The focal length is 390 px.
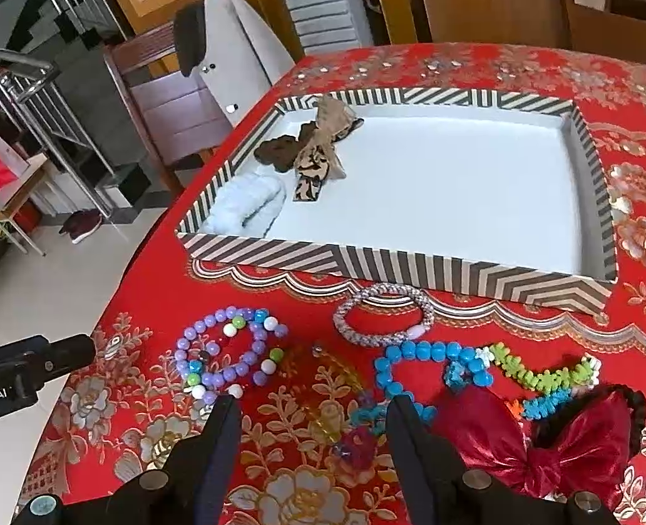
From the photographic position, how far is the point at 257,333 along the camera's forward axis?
10.07 inches

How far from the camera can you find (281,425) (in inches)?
8.48

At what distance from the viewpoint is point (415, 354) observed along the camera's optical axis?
22.1 cm

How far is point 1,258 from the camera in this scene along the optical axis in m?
2.407

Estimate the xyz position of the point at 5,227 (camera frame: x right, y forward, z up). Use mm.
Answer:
(-2292, 2105, 339)

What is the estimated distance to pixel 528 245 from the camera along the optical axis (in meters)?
0.250

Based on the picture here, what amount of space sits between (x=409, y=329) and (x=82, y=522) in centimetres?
20.5

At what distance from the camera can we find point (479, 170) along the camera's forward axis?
31.2 centimetres

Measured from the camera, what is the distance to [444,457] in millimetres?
79

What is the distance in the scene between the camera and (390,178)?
0.333m

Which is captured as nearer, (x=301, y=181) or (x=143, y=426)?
(x=143, y=426)

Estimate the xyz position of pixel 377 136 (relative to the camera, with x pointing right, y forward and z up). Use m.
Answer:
(0.057, 0.382, 0.131)

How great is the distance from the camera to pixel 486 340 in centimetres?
21.6

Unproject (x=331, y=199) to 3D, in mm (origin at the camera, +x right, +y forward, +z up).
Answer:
(8, 334, 55)

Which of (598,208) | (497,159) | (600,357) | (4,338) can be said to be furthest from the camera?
(4,338)

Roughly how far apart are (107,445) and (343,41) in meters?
1.166

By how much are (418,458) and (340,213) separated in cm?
25.5

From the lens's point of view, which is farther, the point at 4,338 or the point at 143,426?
the point at 4,338

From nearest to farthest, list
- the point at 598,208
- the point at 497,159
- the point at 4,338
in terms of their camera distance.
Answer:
the point at 598,208, the point at 497,159, the point at 4,338

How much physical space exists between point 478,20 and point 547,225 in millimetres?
844

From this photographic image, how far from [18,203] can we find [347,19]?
2.182 metres

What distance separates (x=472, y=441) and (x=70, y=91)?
311.7cm

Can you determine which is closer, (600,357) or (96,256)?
(600,357)
